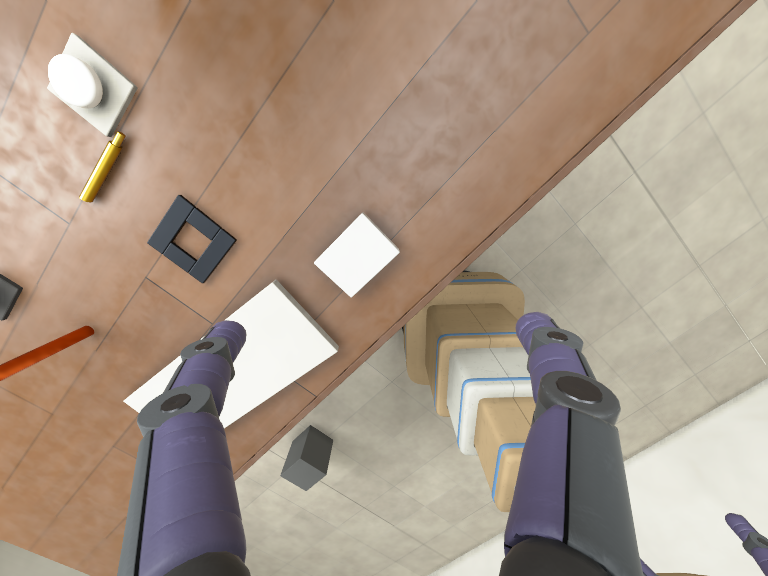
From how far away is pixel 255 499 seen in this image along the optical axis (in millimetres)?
1866

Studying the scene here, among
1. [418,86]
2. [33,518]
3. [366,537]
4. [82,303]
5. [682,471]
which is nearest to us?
[418,86]

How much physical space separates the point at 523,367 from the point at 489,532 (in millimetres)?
2002

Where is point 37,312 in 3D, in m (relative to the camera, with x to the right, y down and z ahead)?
(-0.666, 0.047, 0.523)

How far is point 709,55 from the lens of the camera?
1.023m

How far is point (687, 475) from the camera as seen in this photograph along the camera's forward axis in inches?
59.53

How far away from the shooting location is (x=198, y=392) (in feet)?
0.272

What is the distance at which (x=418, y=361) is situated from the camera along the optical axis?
1.250 meters

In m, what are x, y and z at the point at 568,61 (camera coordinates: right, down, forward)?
(0.265, -0.325, 0.390)

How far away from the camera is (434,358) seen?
0.996 metres

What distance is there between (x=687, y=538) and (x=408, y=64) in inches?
94.29

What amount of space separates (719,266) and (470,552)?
2434 millimetres

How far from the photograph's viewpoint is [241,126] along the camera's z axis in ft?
1.367

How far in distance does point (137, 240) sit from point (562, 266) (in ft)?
5.020

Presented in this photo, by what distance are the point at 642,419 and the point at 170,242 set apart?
240.6 centimetres

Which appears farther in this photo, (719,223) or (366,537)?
(366,537)

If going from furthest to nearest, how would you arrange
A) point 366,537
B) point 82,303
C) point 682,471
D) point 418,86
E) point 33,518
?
point 366,537, point 682,471, point 33,518, point 82,303, point 418,86

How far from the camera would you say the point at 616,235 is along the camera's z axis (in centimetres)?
125.3

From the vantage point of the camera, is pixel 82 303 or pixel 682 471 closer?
pixel 82 303

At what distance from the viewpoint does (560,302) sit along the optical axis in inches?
53.85

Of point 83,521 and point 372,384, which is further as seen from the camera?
point 372,384

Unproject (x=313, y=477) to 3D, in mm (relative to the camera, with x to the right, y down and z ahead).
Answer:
(-384, 1031, 1480)

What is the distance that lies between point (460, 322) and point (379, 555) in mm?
2239
